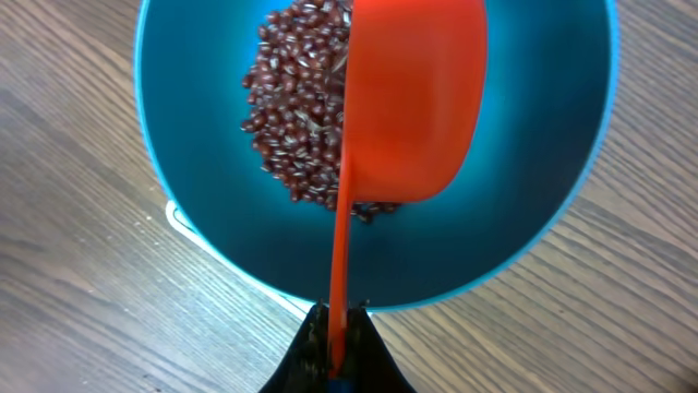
[request] Should the TCP slide left or right to align with the bowl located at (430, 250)?
[reply] right
[request] How far away along the pointing direction is the bowl from the gripper fingertips, in inches?
[reply] approx. 2.4 in
